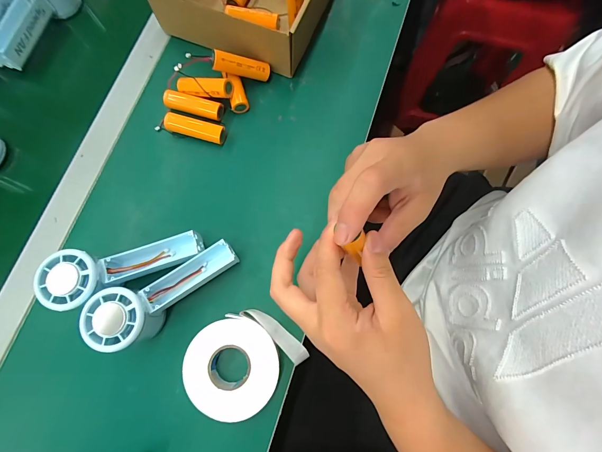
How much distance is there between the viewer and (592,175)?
9.79 inches

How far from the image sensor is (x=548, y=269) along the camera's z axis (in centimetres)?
26.4

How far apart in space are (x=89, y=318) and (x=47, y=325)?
4.43 inches

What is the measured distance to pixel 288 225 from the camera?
36.3cm

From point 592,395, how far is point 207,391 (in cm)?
30.5

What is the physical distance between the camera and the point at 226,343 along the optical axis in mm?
313

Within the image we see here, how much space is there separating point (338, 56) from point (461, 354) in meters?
0.39

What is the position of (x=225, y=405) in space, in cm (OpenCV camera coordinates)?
(-7.4, 17.6, 29.8)

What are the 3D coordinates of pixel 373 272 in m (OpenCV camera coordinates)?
(0.054, 0.035, 0.227)

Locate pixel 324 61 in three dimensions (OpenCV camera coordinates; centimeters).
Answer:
(3.1, -21.7, 40.1)

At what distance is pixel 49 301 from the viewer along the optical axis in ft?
0.93

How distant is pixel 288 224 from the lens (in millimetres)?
364

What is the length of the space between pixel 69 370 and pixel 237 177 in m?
0.29

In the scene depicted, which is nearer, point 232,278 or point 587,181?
point 587,181

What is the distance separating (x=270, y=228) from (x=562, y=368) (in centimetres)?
28.5

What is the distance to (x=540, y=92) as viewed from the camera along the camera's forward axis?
34.1cm

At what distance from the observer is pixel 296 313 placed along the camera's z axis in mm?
236

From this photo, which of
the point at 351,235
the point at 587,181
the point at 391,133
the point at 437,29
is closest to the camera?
the point at 351,235

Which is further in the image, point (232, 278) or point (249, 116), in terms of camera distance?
point (249, 116)

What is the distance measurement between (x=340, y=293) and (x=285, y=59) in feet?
0.99

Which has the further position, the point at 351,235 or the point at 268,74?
the point at 268,74

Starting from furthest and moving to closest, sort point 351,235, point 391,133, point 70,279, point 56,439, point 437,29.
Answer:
point 391,133, point 437,29, point 56,439, point 70,279, point 351,235

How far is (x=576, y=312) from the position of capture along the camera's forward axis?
0.23 metres
